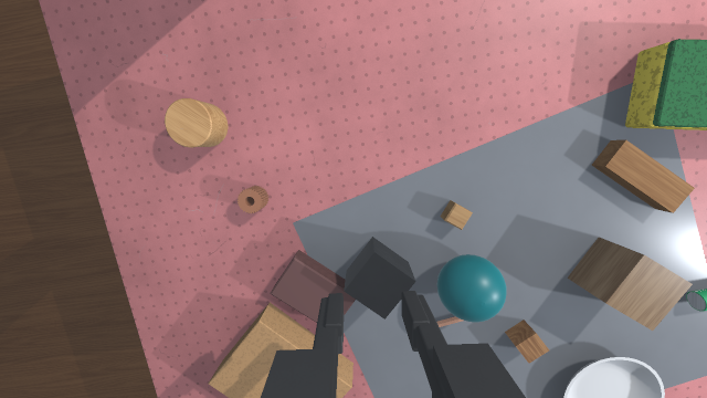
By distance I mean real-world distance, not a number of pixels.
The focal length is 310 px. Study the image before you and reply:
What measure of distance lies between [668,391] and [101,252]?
5.169 ft

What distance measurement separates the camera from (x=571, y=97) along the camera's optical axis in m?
0.27

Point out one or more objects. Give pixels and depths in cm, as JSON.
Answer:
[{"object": "box", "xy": [260, 354], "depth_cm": 28.5}, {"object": "gear", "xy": [248, 201], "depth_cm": 28.0}, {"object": "block", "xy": [308, 285], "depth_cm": 28.3}, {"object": "cube", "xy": [378, 278], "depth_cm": 25.9}, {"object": "cylinder", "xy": [196, 123], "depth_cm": 25.1}, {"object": "ball", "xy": [472, 287], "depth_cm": 24.7}]

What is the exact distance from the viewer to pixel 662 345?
31.0cm

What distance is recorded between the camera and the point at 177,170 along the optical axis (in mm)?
291

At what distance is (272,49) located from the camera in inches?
10.64

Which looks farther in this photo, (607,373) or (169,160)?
(607,373)

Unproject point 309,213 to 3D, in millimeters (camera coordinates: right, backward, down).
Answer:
(-42, -296, 14)

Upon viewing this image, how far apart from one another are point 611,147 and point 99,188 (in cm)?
47.0

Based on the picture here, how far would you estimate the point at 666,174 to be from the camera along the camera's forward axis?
26.4 centimetres

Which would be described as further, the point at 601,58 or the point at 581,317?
the point at 581,317

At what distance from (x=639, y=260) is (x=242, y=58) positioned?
368mm

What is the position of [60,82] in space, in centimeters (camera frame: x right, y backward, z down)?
(-103.4, -109.2, -41.1)

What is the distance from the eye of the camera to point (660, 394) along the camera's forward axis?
301mm

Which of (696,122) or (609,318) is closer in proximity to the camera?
(696,122)

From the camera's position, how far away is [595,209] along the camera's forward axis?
0.29 metres

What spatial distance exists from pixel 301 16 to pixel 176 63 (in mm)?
118

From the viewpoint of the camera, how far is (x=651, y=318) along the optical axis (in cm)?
25.4
